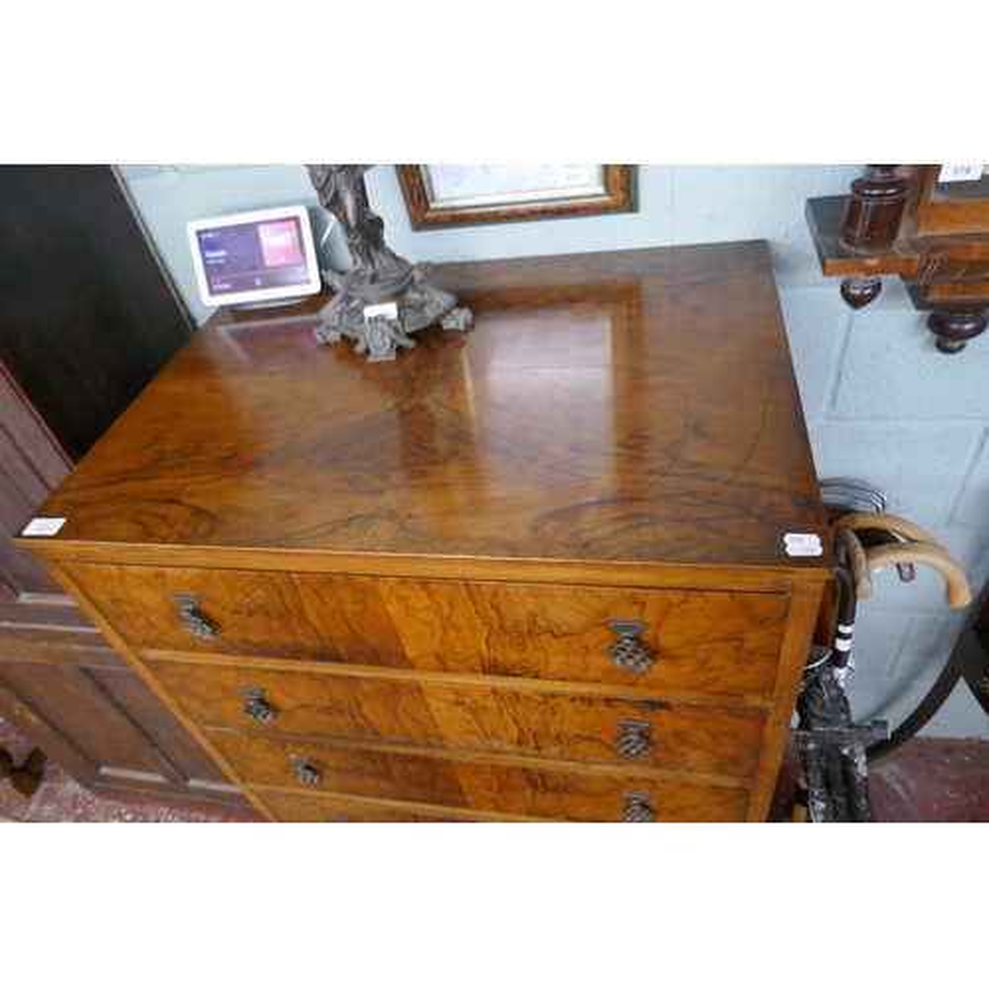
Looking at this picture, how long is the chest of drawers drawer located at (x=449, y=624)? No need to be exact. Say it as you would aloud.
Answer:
seventy-one centimetres
